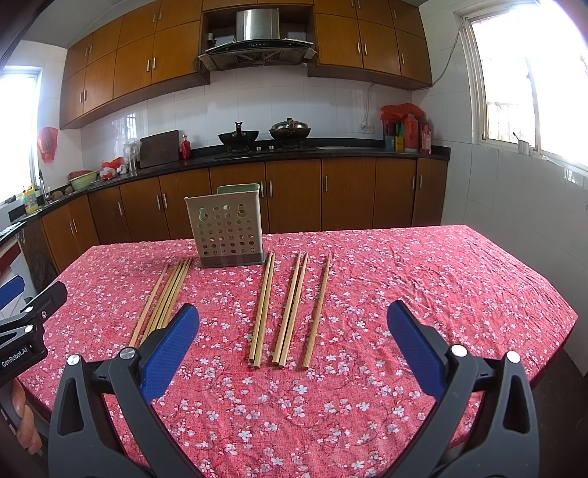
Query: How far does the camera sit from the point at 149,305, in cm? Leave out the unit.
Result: 30.8
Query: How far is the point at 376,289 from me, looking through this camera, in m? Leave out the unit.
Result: 0.344
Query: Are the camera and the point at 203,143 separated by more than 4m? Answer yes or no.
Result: no
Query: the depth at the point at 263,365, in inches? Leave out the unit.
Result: 8.9
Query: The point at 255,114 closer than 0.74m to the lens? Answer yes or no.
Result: no
